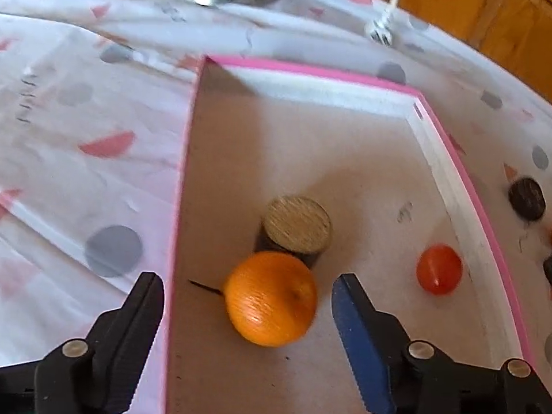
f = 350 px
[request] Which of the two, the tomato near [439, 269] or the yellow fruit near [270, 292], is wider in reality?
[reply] yellow fruit
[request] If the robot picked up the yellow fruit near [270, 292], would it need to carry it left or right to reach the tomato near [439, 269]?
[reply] right
